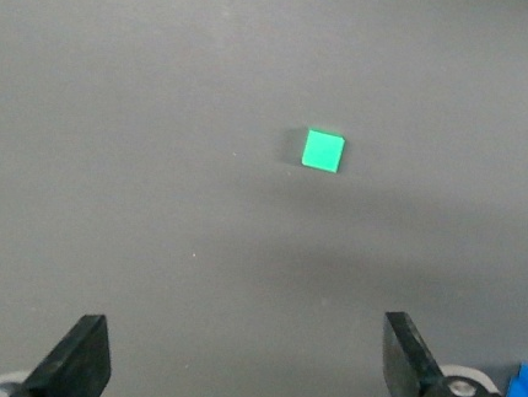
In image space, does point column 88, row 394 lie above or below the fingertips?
Below

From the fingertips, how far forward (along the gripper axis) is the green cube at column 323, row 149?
340 mm

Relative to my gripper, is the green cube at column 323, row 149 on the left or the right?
Right

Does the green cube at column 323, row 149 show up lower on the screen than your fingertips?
No

